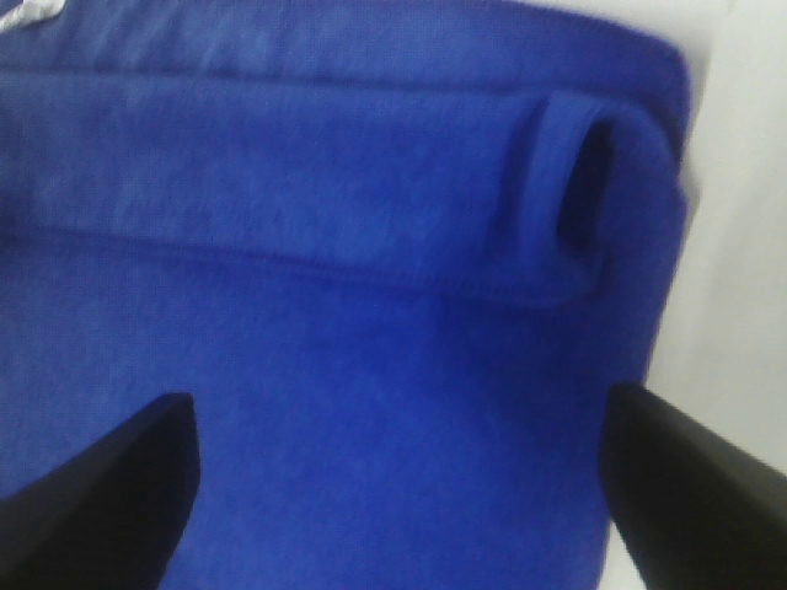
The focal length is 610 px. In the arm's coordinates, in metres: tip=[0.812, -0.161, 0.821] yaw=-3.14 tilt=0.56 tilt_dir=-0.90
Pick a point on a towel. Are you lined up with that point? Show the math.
Towel: pixel (320, 344)
Spot straight below the gripper: (470, 392)
Offset right in the image ≈ -0.050 m
Offset up in the image ≈ 0.013 m
Image right, in the arm's axes = (cos(yaw), sin(yaw)) = (cos(-3.14), sin(-3.14)) = (-1.000, -0.002)
Image up, in the arm's axes = (-sin(yaw), cos(yaw)) = (0.002, -1.000)
Move = offset right * image right + offset up * image up = -0.050 * (-1.000, -0.002) + 0.013 * (0.002, -1.000) = (0.050, -0.013) m
New position = tip + move = (0.812, -0.161) + (0.050, -0.013) = (0.862, -0.174) m
Distance to move = sqrt(0.050^2 + (-0.013)^2) = 0.052 m
Lined up (within 0.02 m)? 0.052 >= 0.02, so no
